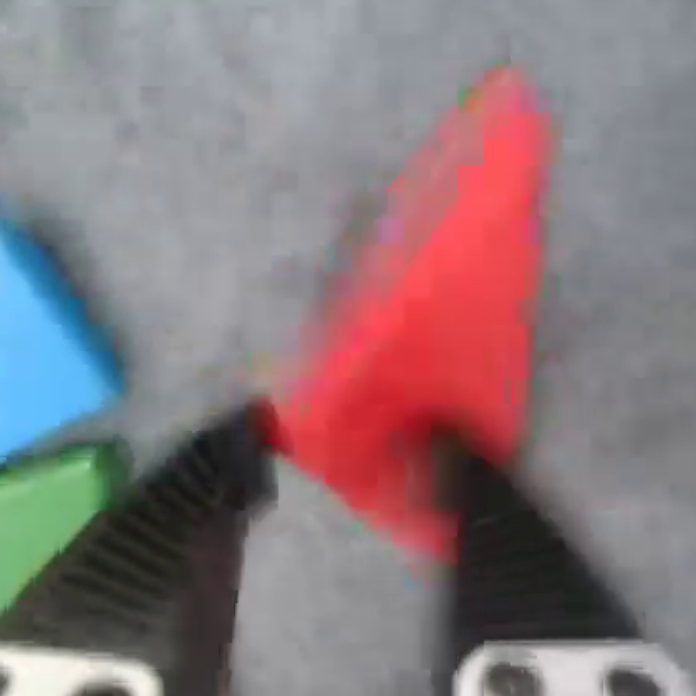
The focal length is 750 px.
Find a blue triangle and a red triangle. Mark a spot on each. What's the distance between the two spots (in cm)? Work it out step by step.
Blue triangle: pixel (43, 372), depth ≈ 11.7 cm
Red triangle: pixel (426, 338), depth ≈ 11.2 cm
Gap in the image plane ≈ 5.9 cm
Depth gap = 11.7 - 11.2 = 0.5 cm
Total distance = sqrt(gap in the image plane^2 + depth gap^2) = sqrt(5.9^2 + 0.5^2) = 5.9 cm
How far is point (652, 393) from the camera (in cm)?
13.1
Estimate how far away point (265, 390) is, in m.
0.13
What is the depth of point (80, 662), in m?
0.07
